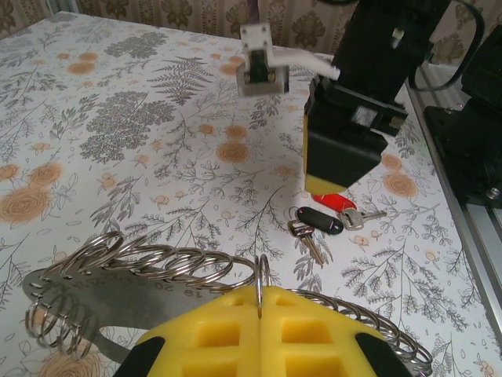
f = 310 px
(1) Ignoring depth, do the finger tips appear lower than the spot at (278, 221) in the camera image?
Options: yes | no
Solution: yes
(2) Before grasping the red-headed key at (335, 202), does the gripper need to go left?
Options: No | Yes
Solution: No
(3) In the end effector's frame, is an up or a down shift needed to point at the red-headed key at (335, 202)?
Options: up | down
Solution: down
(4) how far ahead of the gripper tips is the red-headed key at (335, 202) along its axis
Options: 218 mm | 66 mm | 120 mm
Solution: 218 mm
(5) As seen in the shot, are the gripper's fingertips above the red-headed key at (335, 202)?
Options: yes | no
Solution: no
